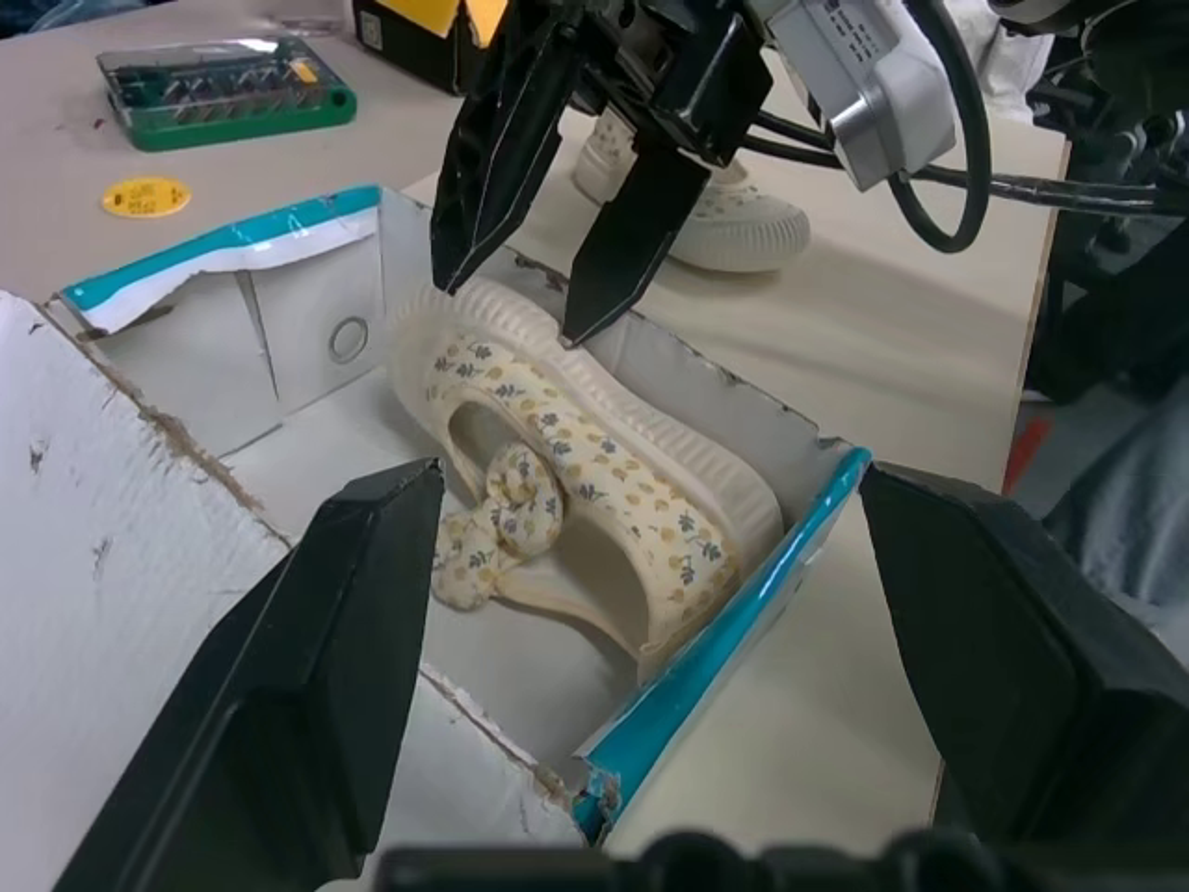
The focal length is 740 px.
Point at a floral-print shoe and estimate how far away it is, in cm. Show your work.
Position in the image: (563, 456)
Edges: (453, 604), (619, 383)
Span in pixels = √((619 − 453)² + (604 − 383)²) = 276 px
Real span ≈ 9.4 cm
Distance = focal length × real span ÷ span in pixels = 740 × 9.4 ÷ 276 = 25.2 cm
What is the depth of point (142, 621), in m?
0.17
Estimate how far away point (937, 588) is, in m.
0.08
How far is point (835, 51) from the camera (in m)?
0.17
